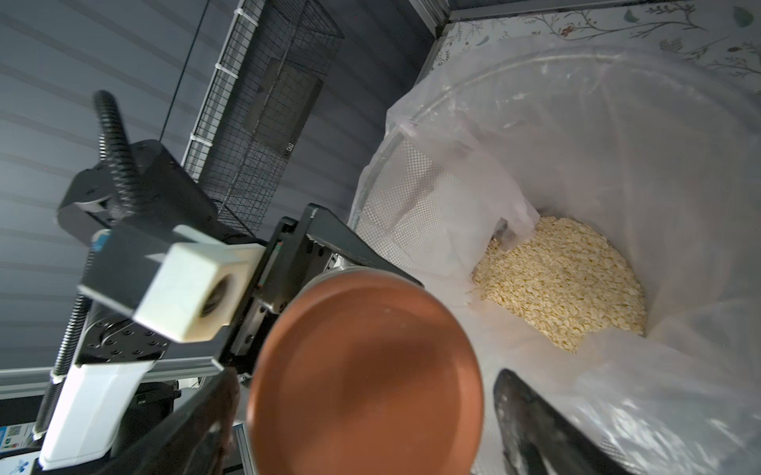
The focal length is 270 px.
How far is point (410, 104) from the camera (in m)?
0.232
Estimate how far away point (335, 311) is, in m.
0.081
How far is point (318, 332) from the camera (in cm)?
8.1
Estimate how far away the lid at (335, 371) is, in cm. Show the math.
True size ≈ 6.9 cm
Endpoints: (255, 371), (478, 371)
Size in pixels = 478 - 255 = 223 px
Distance from the camera = focal length * true size / size in pixels = 270 * 6.9 / 223 = 8.4 cm
